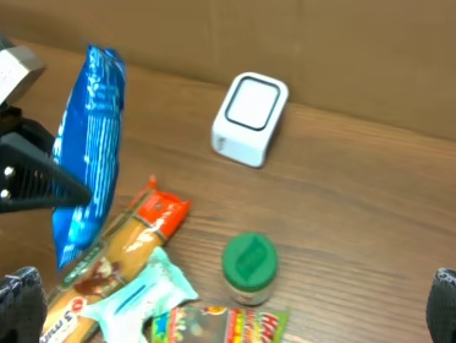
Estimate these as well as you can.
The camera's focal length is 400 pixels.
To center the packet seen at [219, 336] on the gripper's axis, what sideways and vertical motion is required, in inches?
left 0.7 inches and down 12.2 inches
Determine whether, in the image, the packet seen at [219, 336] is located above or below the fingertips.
below
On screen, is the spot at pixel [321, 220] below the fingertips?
no
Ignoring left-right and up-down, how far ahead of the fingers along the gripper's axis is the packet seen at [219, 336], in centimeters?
24.3 centimeters
